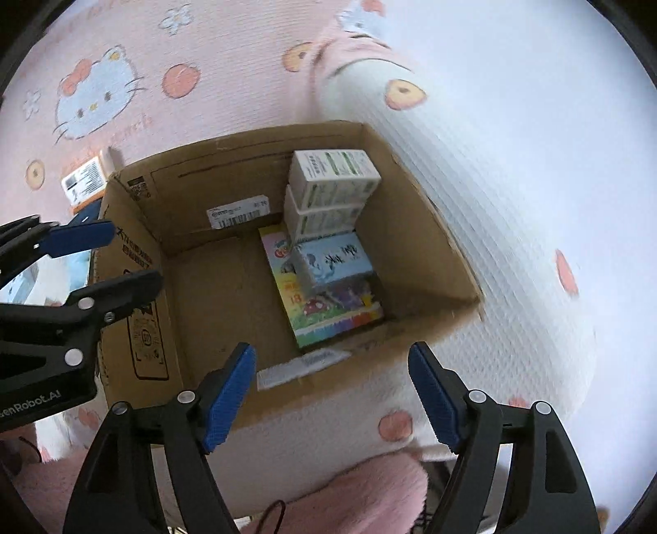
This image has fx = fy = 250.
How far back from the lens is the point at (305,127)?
The depth is 0.224 metres.
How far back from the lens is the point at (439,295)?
The depth is 0.232 metres.
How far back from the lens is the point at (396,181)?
The depth is 0.242 metres.
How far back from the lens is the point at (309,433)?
The depth is 0.297 metres.
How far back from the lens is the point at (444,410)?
The depth is 0.069 metres.
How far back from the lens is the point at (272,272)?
The depth is 0.328 metres.
